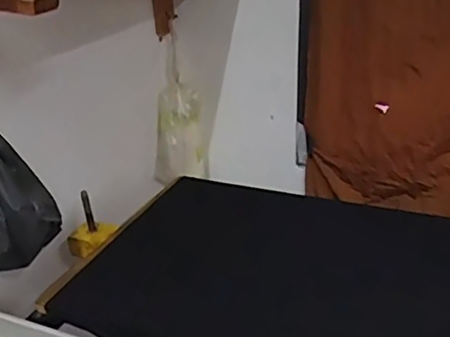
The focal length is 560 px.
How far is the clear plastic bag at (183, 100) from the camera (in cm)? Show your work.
Edges: (171, 28), (170, 181)
Physical size ~ 33.5 cm
Apparent size = sqrt((171 - 170)**2 + (181 - 28)**2) = 153 px
Depth = focal length * physical size / apparent size = 560 * 33.5 / 153 = 122.6 cm
